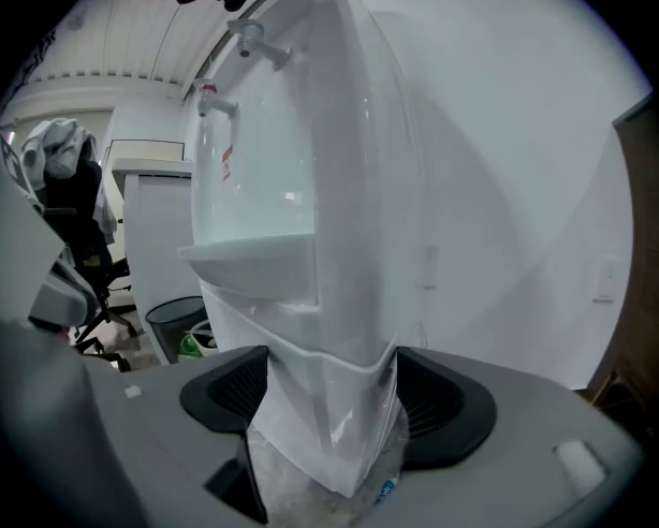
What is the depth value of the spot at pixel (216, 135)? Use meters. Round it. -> Somewhere near 0.18 meters.
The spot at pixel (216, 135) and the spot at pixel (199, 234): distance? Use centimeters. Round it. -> About 15 centimeters, straight-line.
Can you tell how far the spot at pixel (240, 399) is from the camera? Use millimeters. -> About 56 millimeters.
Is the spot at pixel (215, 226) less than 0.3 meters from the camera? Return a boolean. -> true
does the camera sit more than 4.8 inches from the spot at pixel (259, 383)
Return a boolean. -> false
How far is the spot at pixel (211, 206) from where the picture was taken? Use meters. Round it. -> Close to 0.20 meters.
